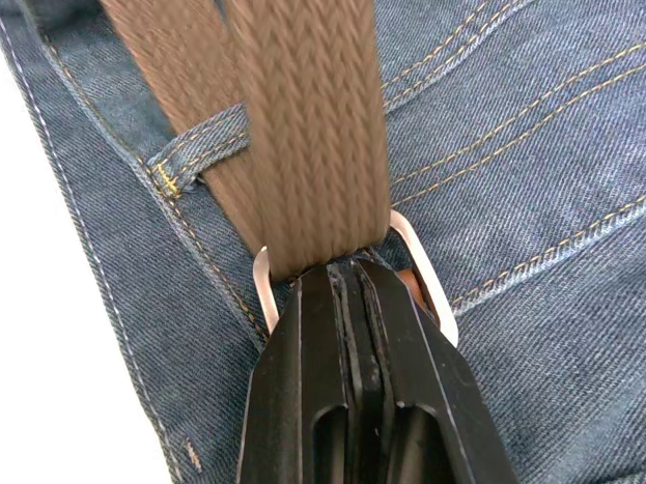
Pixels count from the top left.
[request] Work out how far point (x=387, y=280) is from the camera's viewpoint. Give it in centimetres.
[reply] around 7.5 centimetres
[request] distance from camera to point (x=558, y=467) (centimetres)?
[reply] around 8.1 centimetres
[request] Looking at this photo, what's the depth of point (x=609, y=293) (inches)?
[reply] around 3.6 inches
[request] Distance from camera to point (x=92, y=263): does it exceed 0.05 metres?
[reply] yes
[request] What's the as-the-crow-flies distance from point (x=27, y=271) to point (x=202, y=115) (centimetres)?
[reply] around 6.5 centimetres
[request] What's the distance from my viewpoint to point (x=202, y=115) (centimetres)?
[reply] around 10.6 centimetres
